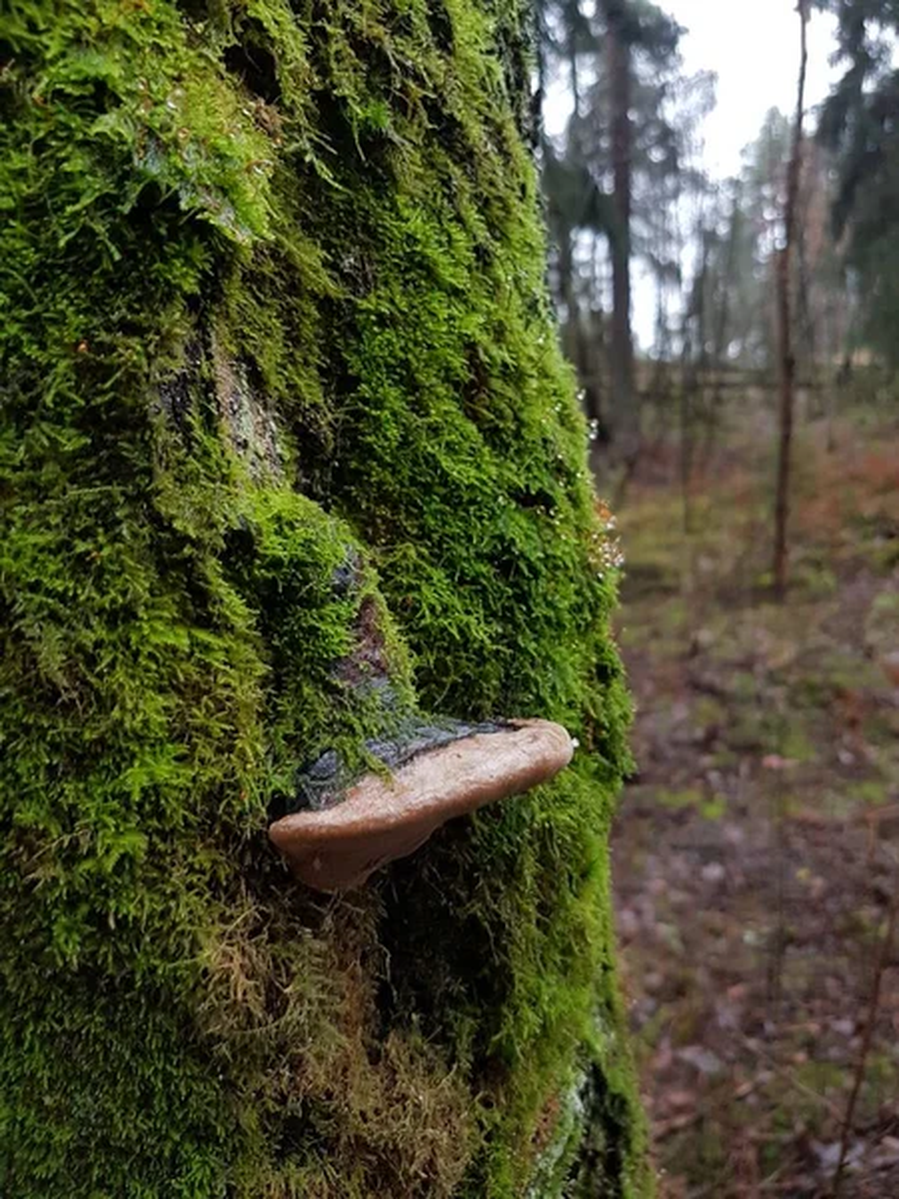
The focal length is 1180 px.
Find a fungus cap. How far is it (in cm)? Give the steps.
Position in the image: (418, 804)
Opposite edges: (290, 864), (566, 732)
Apparent size = √((566 - 290)² + (864 - 732)²) = 306 px
True size ≈ 11.0 cm
Distance from the camera = focal length × true size / apparent size = 1180 × 11.0 / 306 = 42.4 cm
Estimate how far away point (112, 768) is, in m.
0.428
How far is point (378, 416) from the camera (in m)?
0.547
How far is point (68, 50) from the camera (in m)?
0.424
